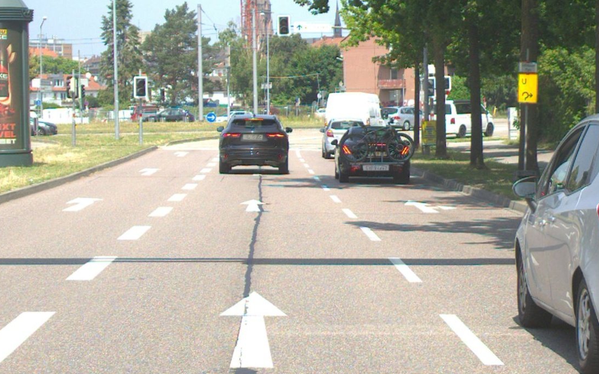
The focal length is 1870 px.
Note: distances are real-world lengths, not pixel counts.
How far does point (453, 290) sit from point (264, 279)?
6.36ft

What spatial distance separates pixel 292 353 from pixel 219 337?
1.09 m

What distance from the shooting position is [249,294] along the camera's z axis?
1610 cm

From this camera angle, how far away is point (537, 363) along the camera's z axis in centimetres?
1162

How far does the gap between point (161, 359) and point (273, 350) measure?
0.80 meters

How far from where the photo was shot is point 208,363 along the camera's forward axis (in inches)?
452

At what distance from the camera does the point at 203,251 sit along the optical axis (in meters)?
21.0

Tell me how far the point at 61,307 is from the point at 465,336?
139 inches

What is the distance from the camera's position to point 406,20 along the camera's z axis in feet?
207

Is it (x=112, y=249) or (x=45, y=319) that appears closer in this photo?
(x=45, y=319)

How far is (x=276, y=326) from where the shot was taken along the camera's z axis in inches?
534

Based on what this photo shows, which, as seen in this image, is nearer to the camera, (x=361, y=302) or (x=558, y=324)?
(x=558, y=324)

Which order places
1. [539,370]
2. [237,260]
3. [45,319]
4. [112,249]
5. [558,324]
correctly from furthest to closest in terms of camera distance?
[112,249]
[237,260]
[45,319]
[558,324]
[539,370]

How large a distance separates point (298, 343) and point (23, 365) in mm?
2002

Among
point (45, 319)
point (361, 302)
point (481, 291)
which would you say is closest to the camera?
point (45, 319)

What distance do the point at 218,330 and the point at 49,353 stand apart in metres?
1.66

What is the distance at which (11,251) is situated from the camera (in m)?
20.9

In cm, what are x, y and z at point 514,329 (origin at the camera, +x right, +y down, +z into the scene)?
(156, 103, 1353)

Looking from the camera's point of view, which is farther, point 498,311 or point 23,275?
point 23,275

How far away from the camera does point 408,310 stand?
14.8 m

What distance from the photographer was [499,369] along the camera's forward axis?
37.2 ft

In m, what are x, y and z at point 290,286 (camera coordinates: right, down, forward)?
(-0.08, 0.89, 16.85)

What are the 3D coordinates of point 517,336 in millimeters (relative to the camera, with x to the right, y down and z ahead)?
(1519, 1037, 13027)
